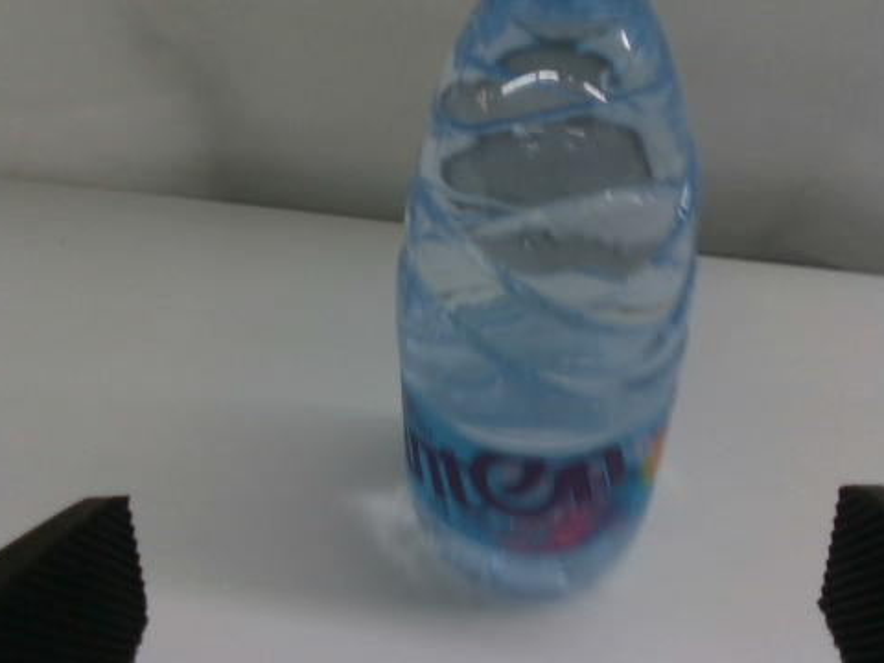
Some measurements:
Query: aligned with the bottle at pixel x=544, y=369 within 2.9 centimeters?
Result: yes
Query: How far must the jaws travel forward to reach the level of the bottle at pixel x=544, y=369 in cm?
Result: about 5.5 centimeters
